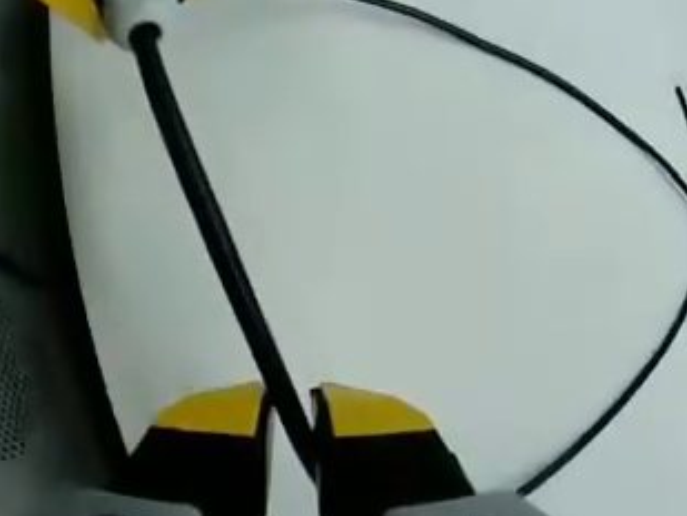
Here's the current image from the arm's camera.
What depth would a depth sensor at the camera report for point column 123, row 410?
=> Point column 123, row 410 sits about 0.162 meters away.
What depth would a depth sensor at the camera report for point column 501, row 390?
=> Point column 501, row 390 sits about 0.223 meters away.
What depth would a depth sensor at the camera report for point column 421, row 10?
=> Point column 421, row 10 sits about 0.268 meters away.
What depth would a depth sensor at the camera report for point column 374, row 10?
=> Point column 374, row 10 sits about 0.254 meters away.
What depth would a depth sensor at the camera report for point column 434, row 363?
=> Point column 434, row 363 sits about 0.213 meters away.
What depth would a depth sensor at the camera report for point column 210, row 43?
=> Point column 210, row 43 sits about 0.210 meters away.
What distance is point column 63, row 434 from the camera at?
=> It's 0.156 meters away.
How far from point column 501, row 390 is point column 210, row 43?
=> It comes to 0.228 meters.
